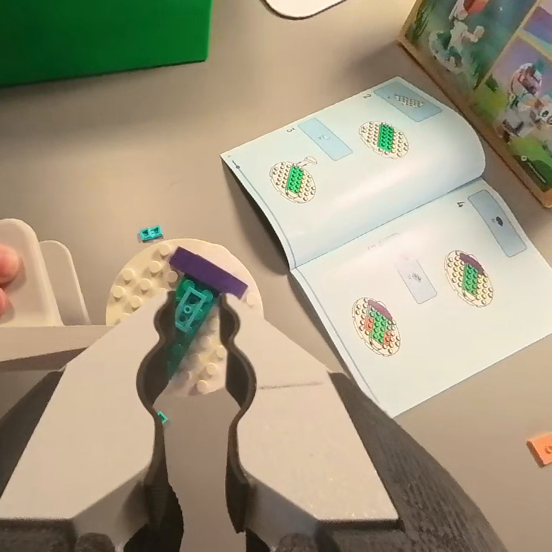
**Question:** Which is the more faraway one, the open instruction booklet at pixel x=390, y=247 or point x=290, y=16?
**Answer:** point x=290, y=16

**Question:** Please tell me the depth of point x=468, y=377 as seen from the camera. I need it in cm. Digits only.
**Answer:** 30.2

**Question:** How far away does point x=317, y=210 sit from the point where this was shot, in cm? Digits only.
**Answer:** 31.5

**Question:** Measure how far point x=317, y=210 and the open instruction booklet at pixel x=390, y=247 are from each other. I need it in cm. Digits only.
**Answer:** 6.3

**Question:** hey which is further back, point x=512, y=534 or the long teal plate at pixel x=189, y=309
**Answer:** point x=512, y=534

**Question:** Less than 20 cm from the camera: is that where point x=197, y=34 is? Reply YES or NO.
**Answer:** NO

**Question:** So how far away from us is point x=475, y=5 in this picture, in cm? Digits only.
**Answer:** 34.7

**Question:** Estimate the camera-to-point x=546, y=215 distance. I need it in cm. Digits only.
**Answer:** 36.3

